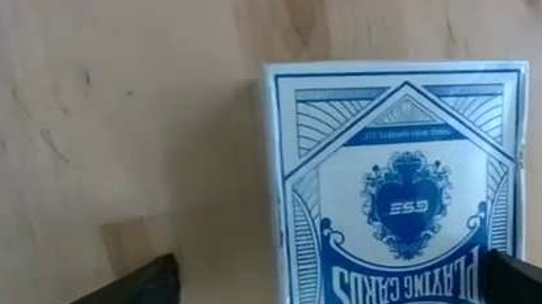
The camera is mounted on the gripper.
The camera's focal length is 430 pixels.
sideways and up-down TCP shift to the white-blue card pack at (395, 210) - right: 0.9 cm / up: 2.4 cm
